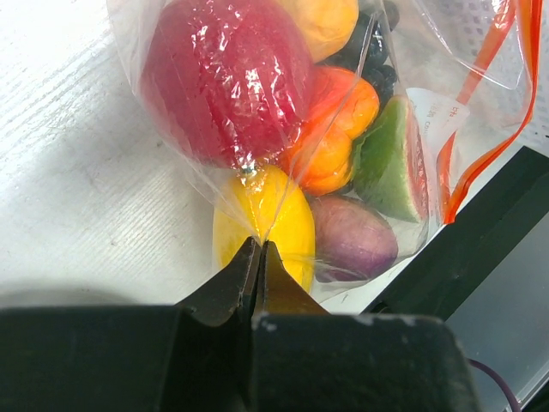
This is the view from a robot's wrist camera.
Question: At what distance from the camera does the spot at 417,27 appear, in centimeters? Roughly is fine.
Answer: About 26 cm from the camera.

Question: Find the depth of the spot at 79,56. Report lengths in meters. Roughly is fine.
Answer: That's 0.19 m.

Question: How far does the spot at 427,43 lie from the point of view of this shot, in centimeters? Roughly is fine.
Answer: The depth is 27 cm.

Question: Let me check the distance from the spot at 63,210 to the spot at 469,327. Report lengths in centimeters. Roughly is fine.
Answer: About 51 cm, straight-line.

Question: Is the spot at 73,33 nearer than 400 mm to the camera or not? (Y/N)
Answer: Y

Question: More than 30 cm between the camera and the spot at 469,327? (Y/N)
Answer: Y

